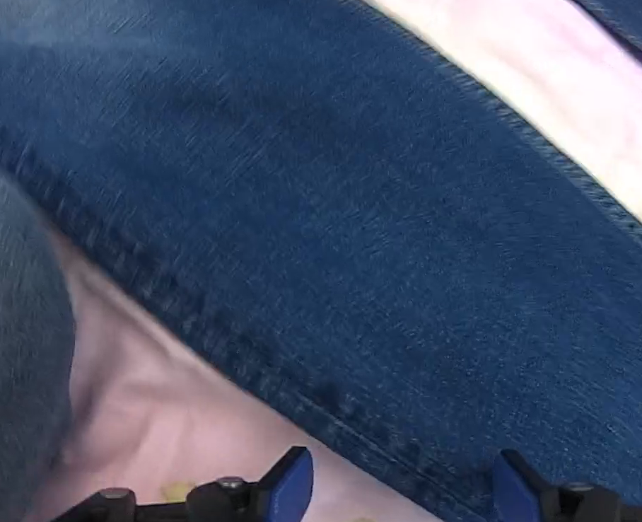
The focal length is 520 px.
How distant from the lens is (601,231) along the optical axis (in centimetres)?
24.0

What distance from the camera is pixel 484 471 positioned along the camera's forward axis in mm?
187

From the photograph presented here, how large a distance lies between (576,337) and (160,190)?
0.190m

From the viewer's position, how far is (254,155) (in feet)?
0.746

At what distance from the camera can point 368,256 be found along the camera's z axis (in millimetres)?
215

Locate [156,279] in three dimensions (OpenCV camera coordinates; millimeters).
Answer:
(-64, 6, 202)

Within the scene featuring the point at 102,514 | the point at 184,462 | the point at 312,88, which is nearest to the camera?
the point at 102,514

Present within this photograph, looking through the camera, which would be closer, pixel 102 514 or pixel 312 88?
pixel 102 514

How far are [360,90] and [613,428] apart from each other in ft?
0.641

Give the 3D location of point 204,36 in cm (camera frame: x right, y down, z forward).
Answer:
(-6.3, -11.7, 25.6)

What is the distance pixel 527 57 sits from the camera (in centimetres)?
28.9

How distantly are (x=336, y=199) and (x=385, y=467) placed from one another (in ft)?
0.359

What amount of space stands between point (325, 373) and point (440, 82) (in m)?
0.157

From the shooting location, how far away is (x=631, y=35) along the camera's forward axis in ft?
1.023

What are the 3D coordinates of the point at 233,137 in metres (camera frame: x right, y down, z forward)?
(-0.039, -0.054, 0.230)

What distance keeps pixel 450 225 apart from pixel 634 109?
0.181 m

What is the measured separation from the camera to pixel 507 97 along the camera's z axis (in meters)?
0.273

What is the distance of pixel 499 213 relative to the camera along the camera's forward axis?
233 millimetres

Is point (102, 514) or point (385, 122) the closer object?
point (102, 514)

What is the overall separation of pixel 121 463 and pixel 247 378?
2.33 inches

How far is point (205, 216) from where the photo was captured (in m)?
0.213

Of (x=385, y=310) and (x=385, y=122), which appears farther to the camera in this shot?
(x=385, y=122)

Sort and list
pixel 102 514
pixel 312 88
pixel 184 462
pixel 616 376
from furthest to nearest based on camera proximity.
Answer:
1. pixel 312 88
2. pixel 616 376
3. pixel 184 462
4. pixel 102 514
